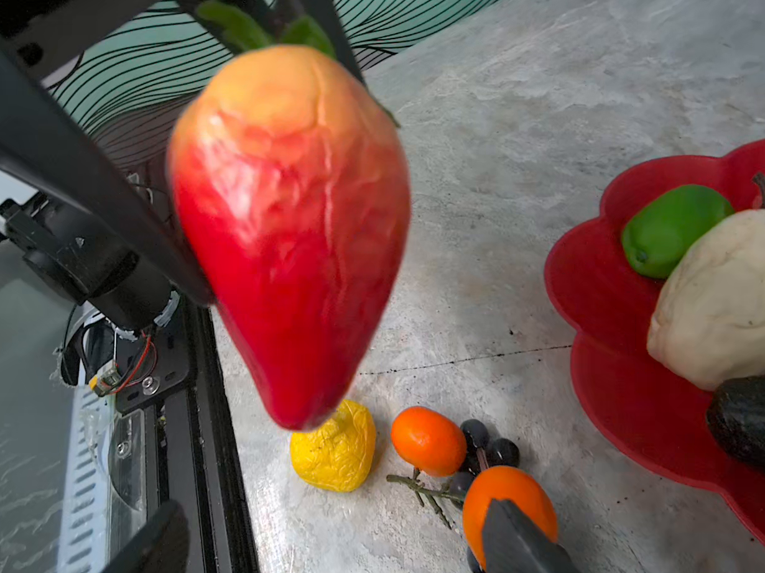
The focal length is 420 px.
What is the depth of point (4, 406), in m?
0.411
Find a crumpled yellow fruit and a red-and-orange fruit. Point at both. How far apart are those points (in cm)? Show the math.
Crumpled yellow fruit: pixel (333, 447), depth ~ 24.4 cm
Red-and-orange fruit: pixel (288, 237), depth ~ 7.2 cm
Offset across the image ~ 9.7 cm
Depth offset = 24.4 - 7.2 = 17.2 cm
Total distance = sqrt(offset across the image**2 + depth offset**2) = sqrt(9.7**2 + 17.2**2) = 19.7 cm
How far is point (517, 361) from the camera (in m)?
0.289
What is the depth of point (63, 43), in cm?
11.1
